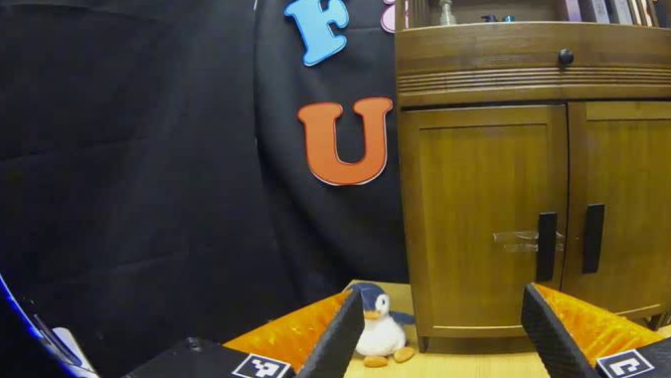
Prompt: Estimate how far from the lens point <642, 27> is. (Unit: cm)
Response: about 26.7 cm

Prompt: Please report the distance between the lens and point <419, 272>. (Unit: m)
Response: about 0.553 m

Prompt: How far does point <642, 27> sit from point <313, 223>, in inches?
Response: about 43.2 in

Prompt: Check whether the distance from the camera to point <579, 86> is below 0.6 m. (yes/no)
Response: yes

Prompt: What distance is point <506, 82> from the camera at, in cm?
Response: about 40.3 cm

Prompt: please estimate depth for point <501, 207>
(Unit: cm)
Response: about 45.7 cm

